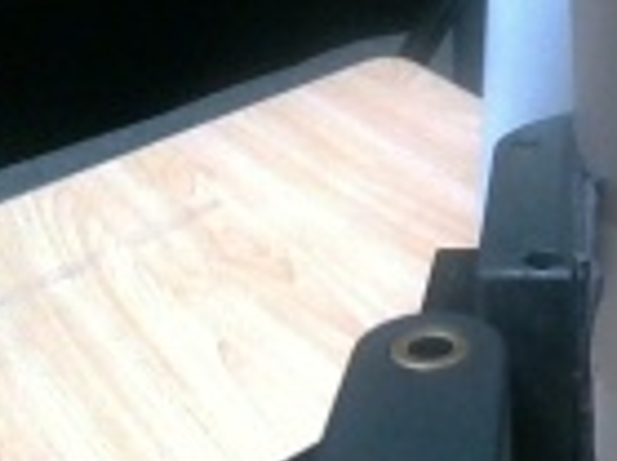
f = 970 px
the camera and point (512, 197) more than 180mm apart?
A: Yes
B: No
B
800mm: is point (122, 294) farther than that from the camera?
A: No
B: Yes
A
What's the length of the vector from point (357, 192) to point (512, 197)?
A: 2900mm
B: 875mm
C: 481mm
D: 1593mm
C
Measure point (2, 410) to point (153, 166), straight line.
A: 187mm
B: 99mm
A
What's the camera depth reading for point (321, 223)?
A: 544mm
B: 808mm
A
